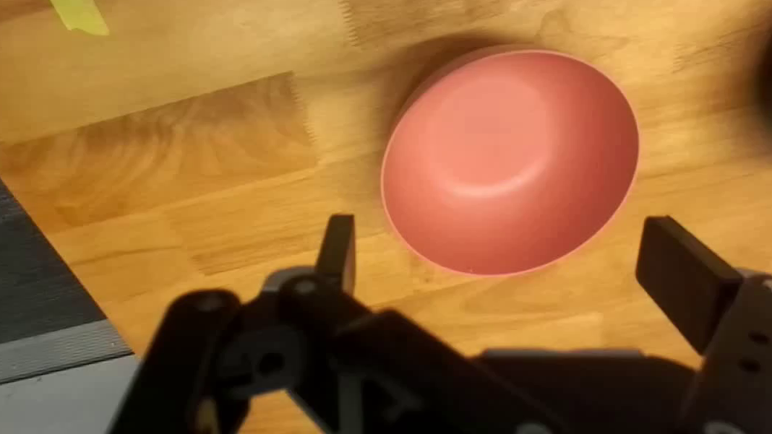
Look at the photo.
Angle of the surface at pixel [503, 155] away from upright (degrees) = 89 degrees
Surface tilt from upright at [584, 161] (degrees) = 29 degrees
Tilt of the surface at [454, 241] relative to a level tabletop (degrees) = 73 degrees
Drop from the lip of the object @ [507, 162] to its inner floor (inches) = 2.3 inches
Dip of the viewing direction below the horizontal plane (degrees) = 55 degrees
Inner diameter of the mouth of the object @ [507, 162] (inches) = 6.2 inches
